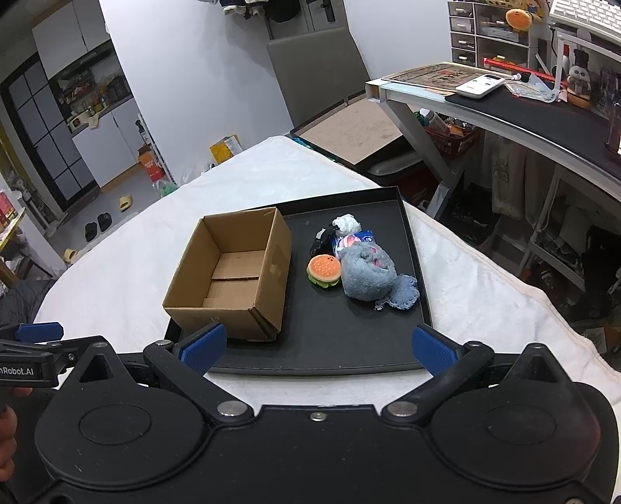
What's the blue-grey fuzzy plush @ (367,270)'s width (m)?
Something like 0.075 metres.
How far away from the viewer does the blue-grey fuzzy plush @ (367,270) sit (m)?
That's 0.373 metres.
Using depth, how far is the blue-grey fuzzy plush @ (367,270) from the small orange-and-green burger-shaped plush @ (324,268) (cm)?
approx 8.1 centimetres
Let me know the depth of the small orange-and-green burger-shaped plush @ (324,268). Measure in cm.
Looks like 43.3 centimetres.
